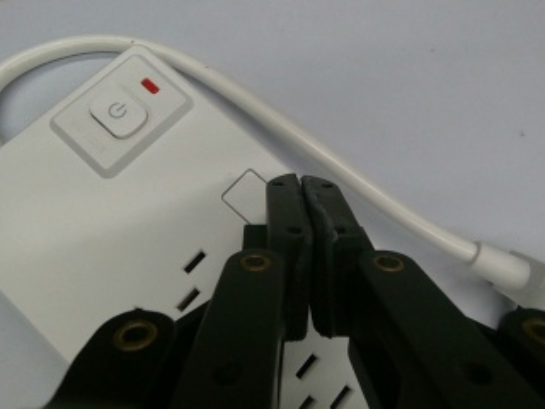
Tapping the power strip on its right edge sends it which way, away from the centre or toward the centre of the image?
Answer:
Away from the centre.
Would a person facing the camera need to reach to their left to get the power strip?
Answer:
No.
